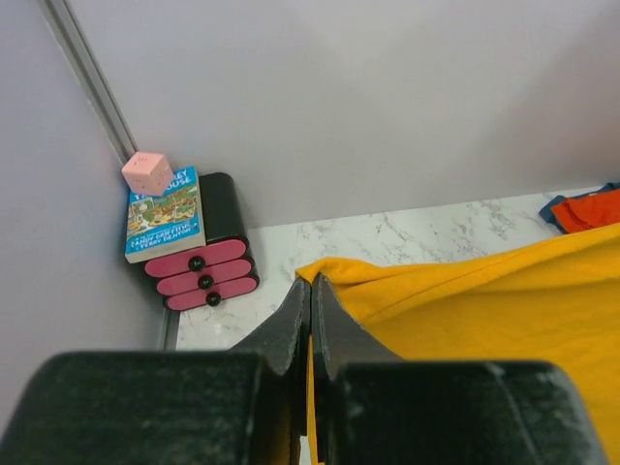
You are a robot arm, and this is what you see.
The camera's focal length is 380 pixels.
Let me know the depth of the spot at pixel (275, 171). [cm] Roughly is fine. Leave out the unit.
82
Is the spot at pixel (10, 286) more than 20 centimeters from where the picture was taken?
yes
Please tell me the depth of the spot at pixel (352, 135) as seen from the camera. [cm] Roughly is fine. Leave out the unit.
78
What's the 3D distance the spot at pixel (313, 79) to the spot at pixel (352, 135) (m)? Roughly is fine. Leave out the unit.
0.14
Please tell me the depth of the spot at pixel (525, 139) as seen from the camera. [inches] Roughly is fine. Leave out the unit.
33
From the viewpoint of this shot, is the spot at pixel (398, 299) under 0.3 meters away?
yes
